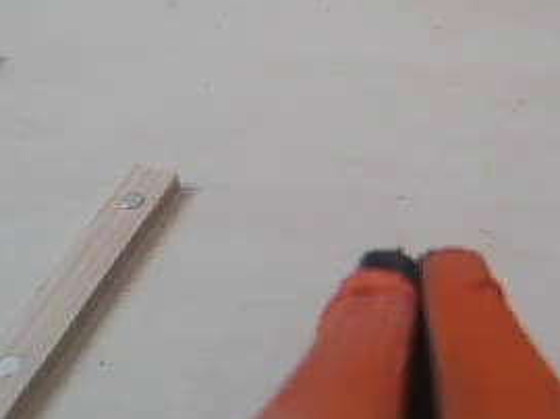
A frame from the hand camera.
line length the spot at pixel (542, 235) to the dotted stick at (69, 297):
0.165 m.
depth to the spot at pixel (90, 252):
0.378 m.
depth of the spot at pixel (542, 235):
0.372 m.
